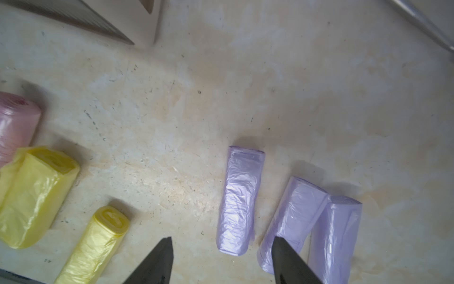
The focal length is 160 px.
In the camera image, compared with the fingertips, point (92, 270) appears lower.
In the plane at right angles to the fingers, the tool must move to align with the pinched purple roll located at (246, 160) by 2 centimetres right and 1 centimetre up.
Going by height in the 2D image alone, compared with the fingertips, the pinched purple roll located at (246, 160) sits higher.
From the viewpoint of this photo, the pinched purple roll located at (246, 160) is 15 centimetres away.
